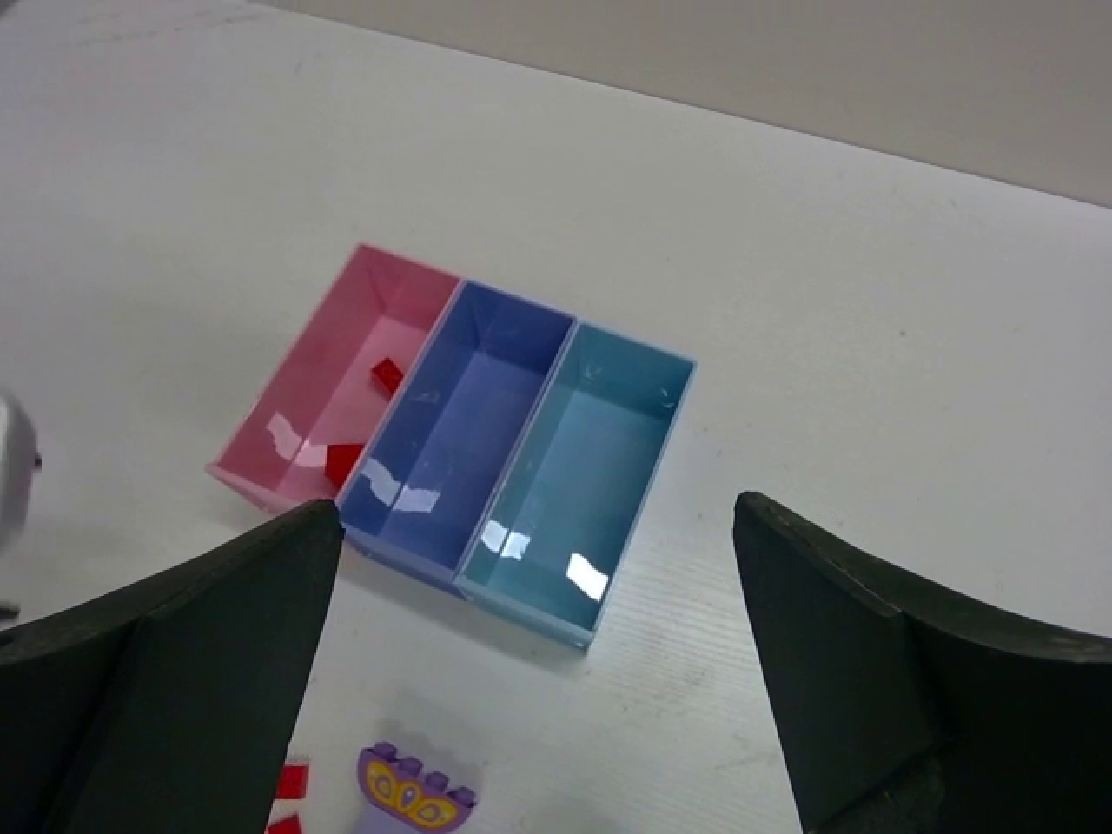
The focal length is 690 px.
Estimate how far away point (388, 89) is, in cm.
58.1
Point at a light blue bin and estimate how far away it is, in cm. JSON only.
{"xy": [542, 563], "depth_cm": 41.0}
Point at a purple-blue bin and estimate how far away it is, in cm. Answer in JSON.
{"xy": [414, 499], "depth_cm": 42.7}
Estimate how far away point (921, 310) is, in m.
0.490
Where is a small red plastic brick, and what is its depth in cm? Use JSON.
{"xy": [384, 374], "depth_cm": 44.8}
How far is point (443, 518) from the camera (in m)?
0.422
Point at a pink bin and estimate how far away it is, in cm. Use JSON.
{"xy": [379, 311], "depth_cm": 47.6}
